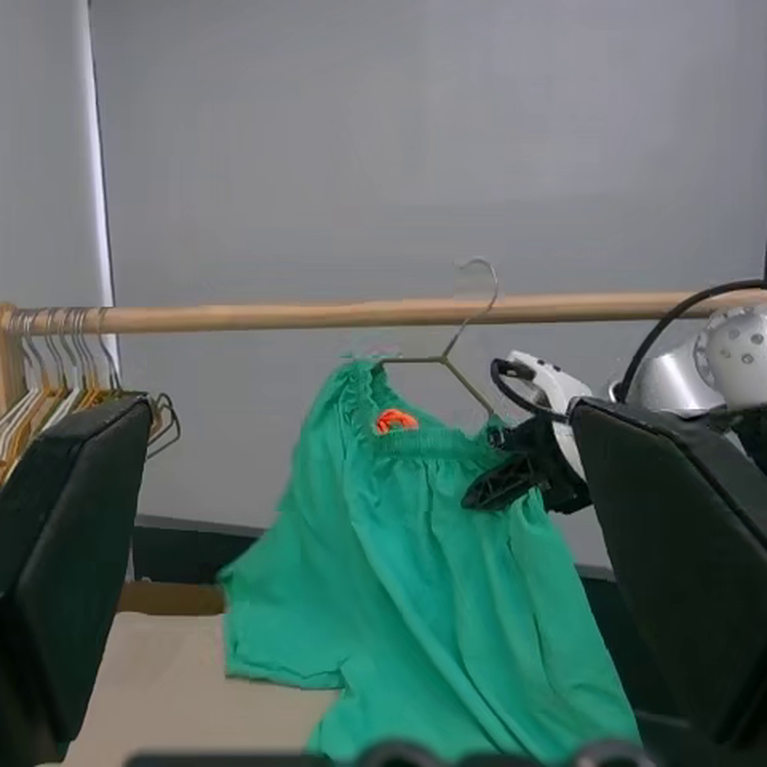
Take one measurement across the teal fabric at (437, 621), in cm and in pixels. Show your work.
True size ≈ 33.2 cm
Opposite edges: (279, 511), (603, 737)
Apparent size = √((603 - 279)² + (737 - 511)²) = 395 px
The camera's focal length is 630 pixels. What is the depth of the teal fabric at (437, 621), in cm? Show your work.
Distance = focal length · true size / apparent size = 630 · 33.2 / 395 = 53.0 cm
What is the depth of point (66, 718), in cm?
7.0
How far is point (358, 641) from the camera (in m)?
0.538
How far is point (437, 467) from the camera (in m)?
0.536
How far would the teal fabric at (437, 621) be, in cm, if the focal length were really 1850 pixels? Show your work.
Distance = focal length · true size / apparent size = 1850 · 33.2 / 395 = 155.5 cm
